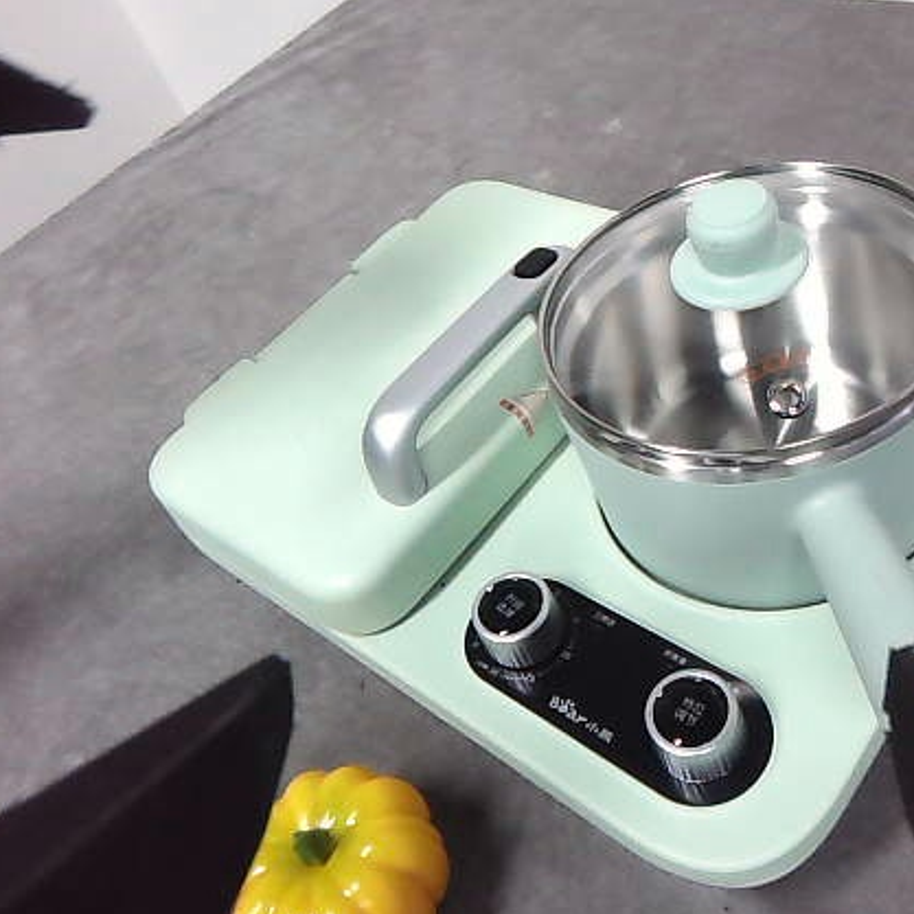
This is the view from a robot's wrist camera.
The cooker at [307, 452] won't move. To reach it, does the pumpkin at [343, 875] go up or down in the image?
up

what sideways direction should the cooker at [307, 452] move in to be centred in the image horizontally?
right

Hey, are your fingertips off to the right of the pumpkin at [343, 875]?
yes

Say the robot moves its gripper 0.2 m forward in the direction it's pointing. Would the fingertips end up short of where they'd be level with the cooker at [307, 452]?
yes

